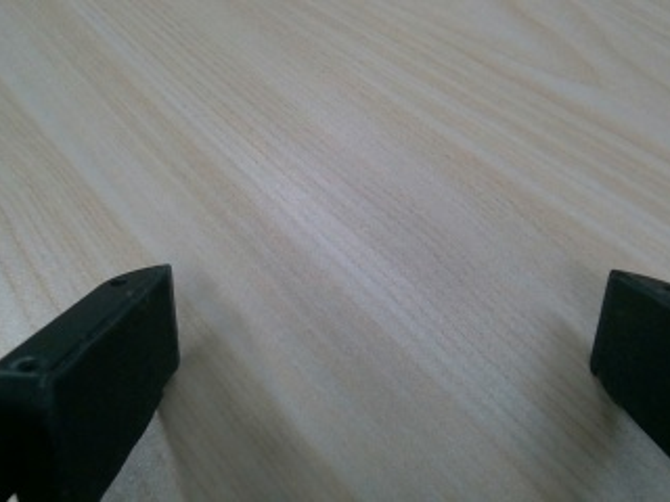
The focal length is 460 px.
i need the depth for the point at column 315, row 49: Looks like 14.5 cm.
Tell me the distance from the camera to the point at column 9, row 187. About 12.1 cm from the camera.
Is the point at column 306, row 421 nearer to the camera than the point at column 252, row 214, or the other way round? I'd say the point at column 306, row 421.
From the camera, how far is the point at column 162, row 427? Around 9.3 cm.
